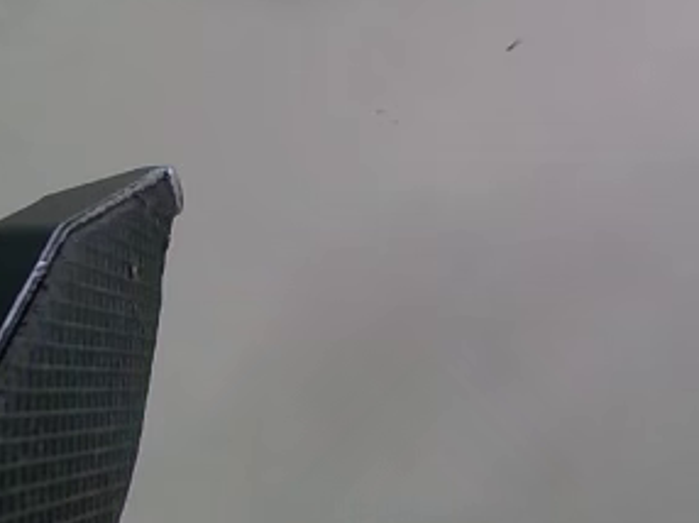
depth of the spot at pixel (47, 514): 7.2 centimeters
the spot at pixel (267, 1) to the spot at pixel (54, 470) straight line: 15.5 centimeters
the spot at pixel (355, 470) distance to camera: 13.1 centimeters
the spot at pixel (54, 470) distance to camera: 7.3 centimeters
